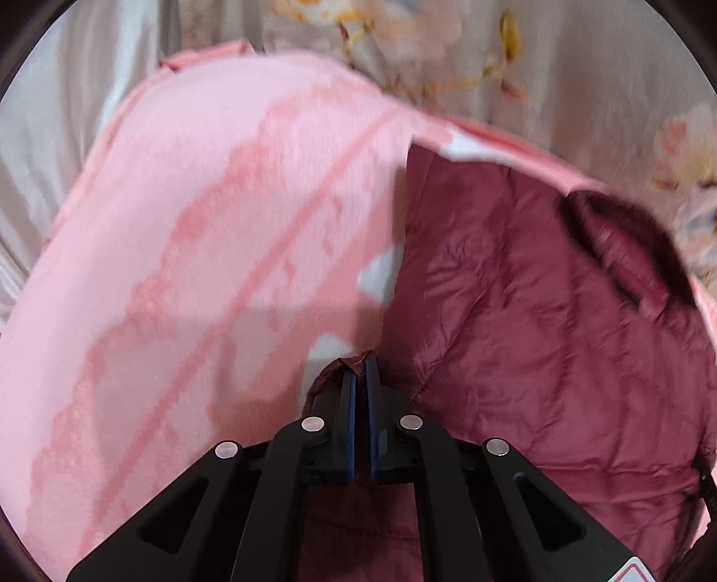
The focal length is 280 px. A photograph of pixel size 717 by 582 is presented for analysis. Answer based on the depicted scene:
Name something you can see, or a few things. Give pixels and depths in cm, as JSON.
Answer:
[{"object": "maroon jacket", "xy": [538, 336], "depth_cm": 11.5}, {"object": "pink blanket", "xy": [202, 224], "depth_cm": 14.4}]

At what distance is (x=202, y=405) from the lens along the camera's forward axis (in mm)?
100

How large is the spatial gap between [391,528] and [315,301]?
109mm

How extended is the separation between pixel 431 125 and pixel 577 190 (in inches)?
6.58

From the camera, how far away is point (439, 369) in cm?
10.1

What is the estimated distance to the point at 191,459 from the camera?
0.085m

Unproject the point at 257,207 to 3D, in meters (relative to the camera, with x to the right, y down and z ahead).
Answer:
(-0.062, -0.057, 0.155)

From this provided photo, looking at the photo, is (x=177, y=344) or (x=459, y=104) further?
(x=459, y=104)

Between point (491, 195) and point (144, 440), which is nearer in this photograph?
point (144, 440)

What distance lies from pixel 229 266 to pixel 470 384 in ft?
0.432

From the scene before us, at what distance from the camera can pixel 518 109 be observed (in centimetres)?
24.2

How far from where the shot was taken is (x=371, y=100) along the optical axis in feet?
0.754

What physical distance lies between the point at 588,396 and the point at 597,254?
12.5cm

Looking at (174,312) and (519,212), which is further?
(519,212)

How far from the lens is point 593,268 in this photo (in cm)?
15.5

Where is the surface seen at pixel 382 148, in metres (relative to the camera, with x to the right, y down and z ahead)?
(0.018, -0.121, 0.197)

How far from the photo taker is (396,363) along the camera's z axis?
103mm

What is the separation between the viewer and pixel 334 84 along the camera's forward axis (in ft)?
0.713
